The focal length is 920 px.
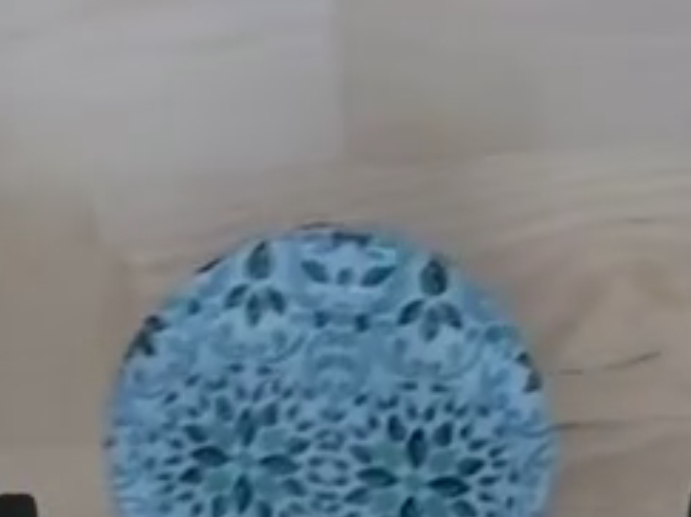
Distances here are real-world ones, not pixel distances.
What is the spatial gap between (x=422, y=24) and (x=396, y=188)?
0.027 metres

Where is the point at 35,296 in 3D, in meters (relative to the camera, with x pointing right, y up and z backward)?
(-0.059, -0.007, -0.170)

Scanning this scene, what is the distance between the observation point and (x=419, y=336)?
0.123 metres

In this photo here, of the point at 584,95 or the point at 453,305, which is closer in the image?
the point at 453,305

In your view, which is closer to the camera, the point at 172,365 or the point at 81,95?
the point at 172,365

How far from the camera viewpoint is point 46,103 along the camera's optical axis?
16.6 centimetres

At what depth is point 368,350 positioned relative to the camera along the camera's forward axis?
12.4cm

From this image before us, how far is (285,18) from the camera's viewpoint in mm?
161

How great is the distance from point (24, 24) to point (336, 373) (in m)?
0.089

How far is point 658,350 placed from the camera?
0.531 feet

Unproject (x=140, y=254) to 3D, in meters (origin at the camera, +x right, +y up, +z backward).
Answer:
(-0.038, 0.001, -0.167)

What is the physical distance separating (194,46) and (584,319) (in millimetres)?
82

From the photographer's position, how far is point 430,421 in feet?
0.405

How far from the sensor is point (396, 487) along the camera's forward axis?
4.91 inches

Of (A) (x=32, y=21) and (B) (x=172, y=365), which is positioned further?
(A) (x=32, y=21)

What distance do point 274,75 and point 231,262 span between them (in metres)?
0.047

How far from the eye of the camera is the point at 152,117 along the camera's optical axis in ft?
0.540

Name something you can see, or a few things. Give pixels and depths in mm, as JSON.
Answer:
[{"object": "blue-patterned round tin", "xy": [325, 441], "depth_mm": 126}]
